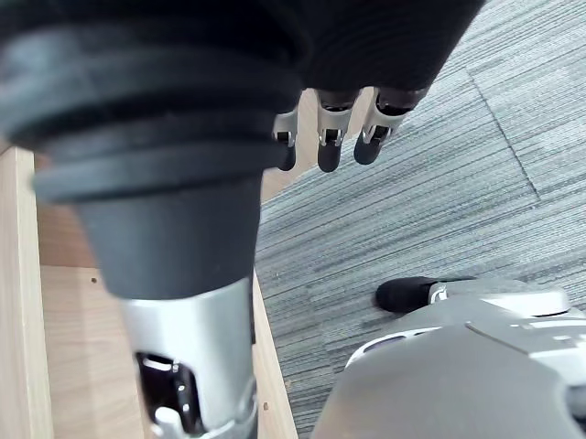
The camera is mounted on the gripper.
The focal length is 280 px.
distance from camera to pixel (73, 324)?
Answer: 54 cm.
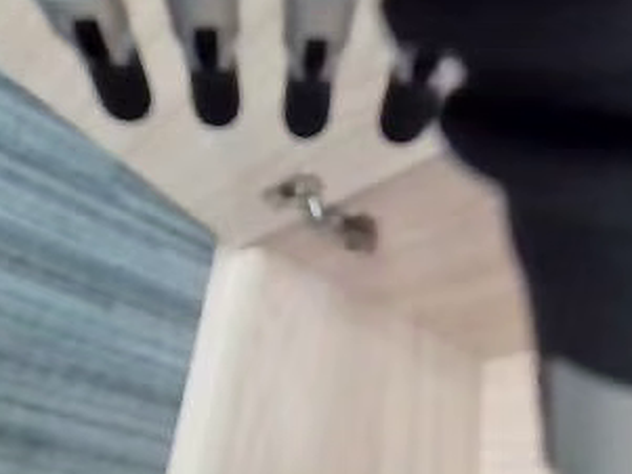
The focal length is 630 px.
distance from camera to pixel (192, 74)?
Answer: 15 cm.
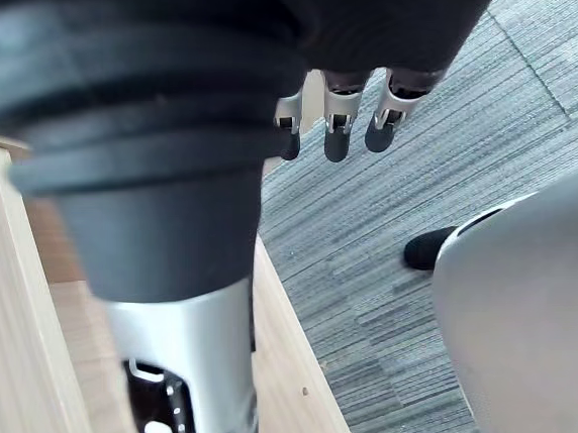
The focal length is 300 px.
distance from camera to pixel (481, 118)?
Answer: 54 cm.
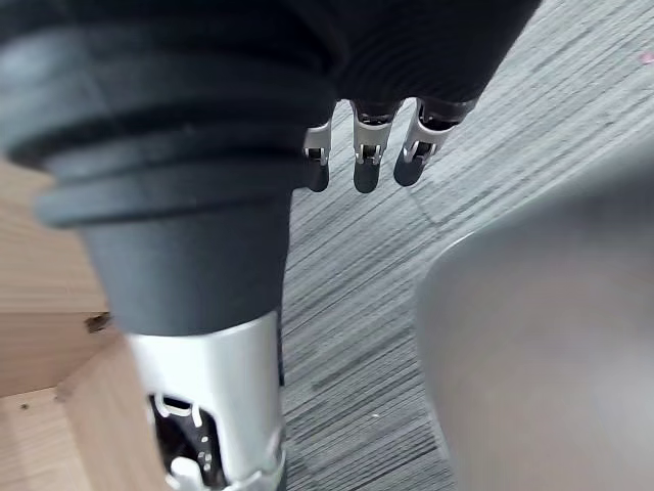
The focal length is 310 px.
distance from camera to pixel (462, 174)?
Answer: 58 cm.
